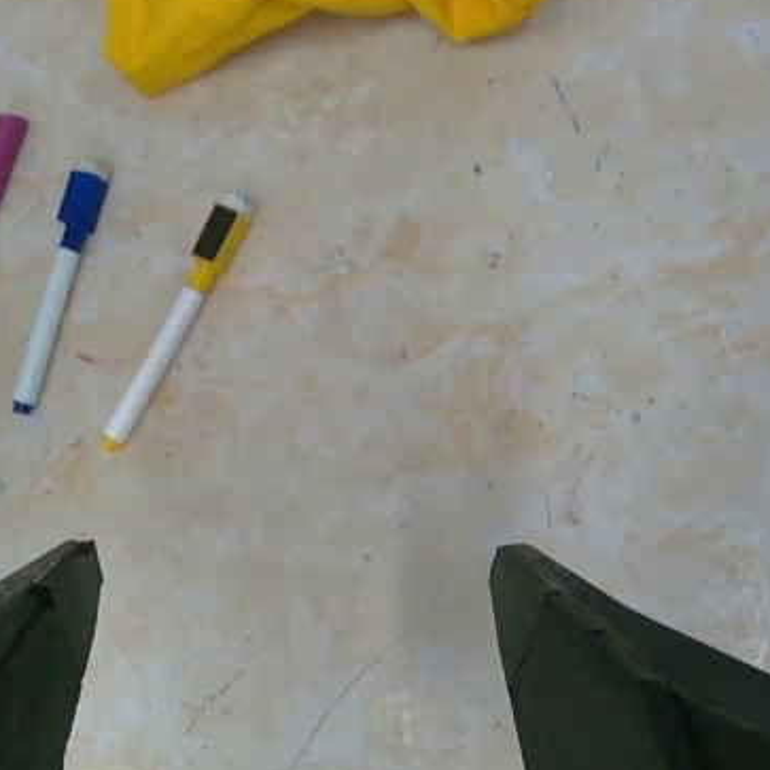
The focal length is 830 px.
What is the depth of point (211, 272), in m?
0.33
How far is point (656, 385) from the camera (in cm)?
28.2
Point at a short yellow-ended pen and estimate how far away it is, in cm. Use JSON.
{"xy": [230, 219], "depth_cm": 32.2}
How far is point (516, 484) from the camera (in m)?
0.29
